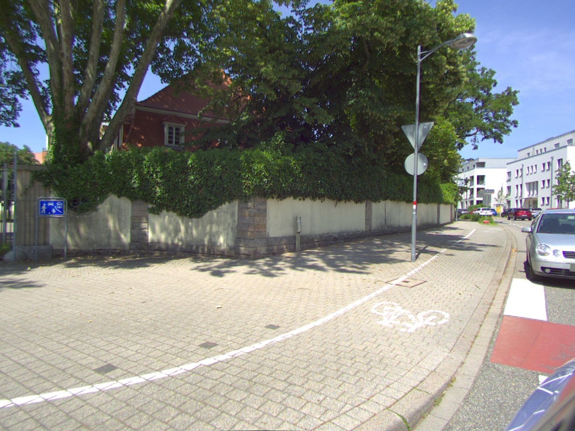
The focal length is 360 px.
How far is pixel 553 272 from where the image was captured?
7.17m

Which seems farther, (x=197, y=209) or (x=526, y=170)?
(x=526, y=170)

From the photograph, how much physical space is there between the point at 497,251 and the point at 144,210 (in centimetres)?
1128

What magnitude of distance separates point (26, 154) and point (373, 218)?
4803 centimetres

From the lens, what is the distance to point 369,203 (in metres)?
15.0

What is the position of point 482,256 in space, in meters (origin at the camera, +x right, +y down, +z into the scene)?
(5.44, 1.10, 10.43)

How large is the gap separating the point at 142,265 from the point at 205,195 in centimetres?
281

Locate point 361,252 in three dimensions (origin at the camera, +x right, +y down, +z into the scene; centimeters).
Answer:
(223, 106, 1100)

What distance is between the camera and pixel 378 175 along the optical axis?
50.2 feet

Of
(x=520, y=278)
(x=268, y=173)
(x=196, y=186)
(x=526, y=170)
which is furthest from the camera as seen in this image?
(x=526, y=170)

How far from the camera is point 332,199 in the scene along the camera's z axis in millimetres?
13000

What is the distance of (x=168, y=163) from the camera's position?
11.0m

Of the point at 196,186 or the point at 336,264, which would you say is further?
the point at 196,186

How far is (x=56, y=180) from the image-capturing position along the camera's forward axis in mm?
10837

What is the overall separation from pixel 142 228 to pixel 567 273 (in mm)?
10916

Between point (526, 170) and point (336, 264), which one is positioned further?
point (526, 170)

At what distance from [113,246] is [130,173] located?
242 cm

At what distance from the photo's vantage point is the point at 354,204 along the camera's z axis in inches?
561

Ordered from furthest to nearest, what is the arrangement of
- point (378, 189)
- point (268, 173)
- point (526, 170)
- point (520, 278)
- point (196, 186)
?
point (526, 170)
point (378, 189)
point (196, 186)
point (268, 173)
point (520, 278)

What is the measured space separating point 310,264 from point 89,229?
7409mm

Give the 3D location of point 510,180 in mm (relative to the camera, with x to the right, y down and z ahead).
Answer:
(45519, -6908, 76469)

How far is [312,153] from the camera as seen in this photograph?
468 inches

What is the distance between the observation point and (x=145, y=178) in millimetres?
11210
